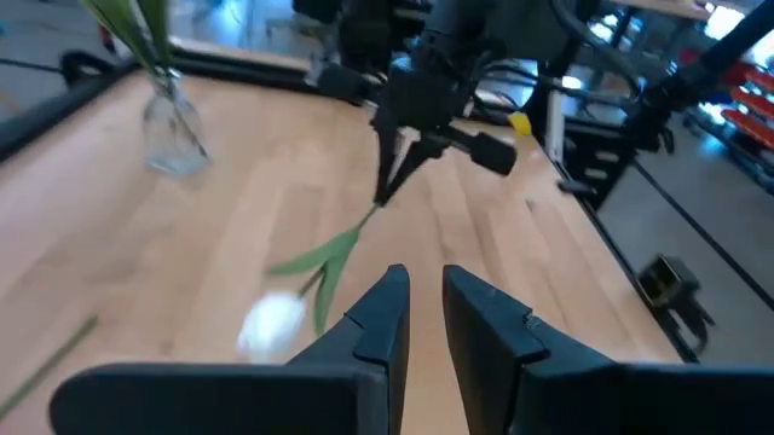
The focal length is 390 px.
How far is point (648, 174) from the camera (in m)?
3.083
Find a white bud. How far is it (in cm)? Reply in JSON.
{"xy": [272, 324], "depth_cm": 34.0}
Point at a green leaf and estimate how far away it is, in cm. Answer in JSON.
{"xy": [336, 248], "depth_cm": 43.0}
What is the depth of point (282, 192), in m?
0.491
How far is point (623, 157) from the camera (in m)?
0.838
